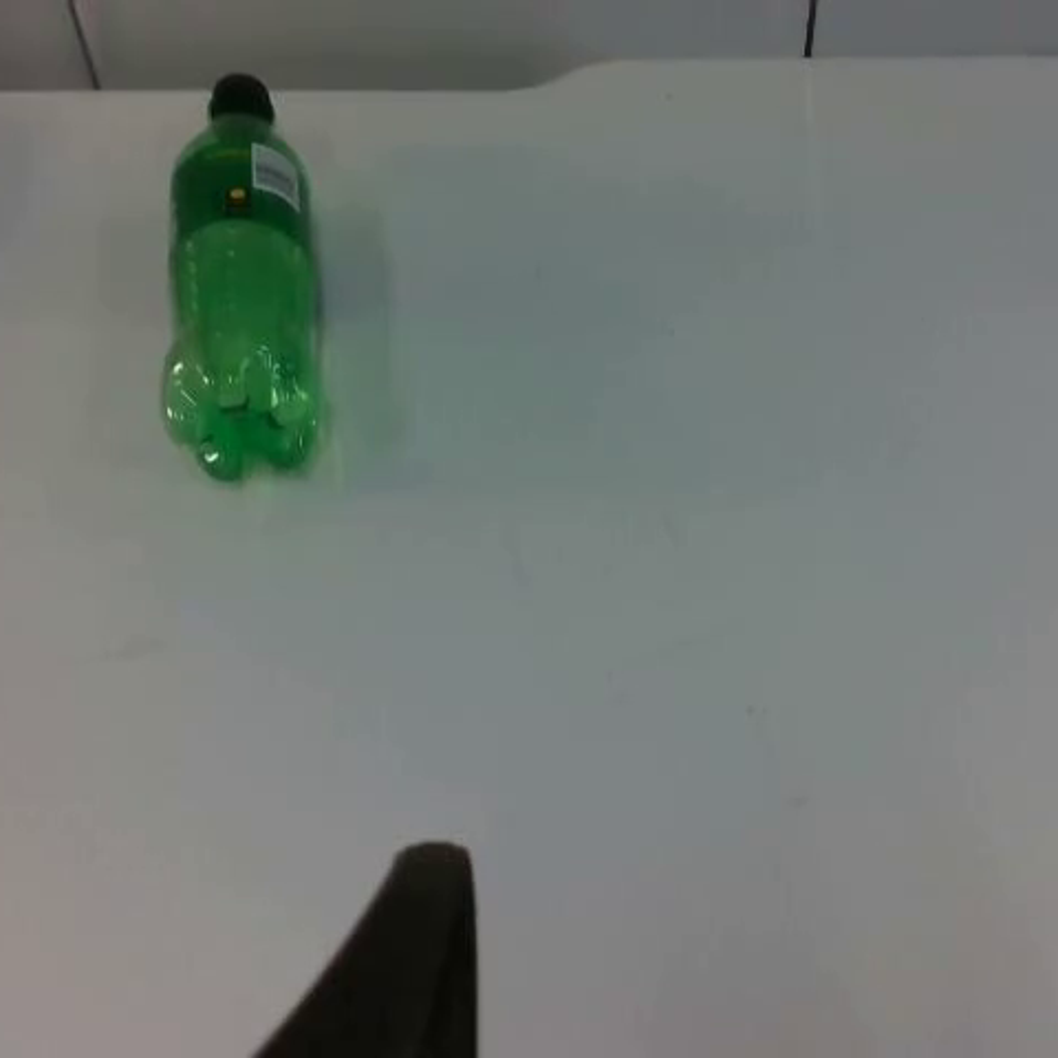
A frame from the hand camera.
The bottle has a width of 0.060 meters.
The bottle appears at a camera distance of 0.515 meters.
